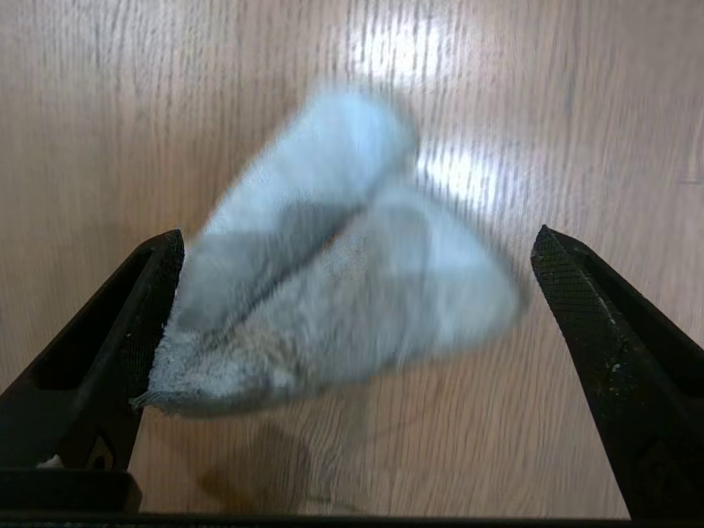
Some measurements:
- If you stretched a string from the surface at (x=30, y=75) straight to the surface at (x=601, y=66), how long would it be? Roughly is fine.
- 51 centimetres
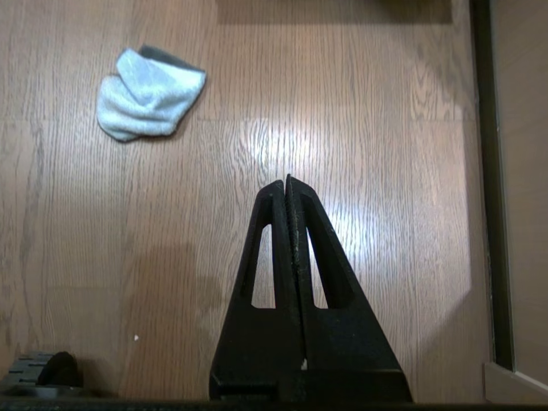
- If you stretched a string from the surface at (x=199, y=369) straight to the cloth at (x=148, y=94), how long would it be? Roughly is fine.
- 47 centimetres
